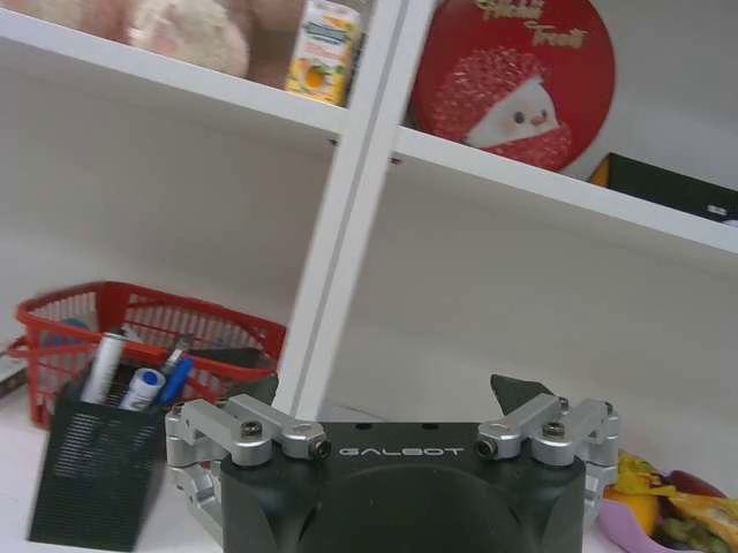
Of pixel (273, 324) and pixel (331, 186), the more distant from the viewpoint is pixel (273, 324).
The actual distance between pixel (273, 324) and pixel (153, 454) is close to 10.4 inches.
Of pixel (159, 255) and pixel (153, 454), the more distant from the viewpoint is pixel (159, 255).
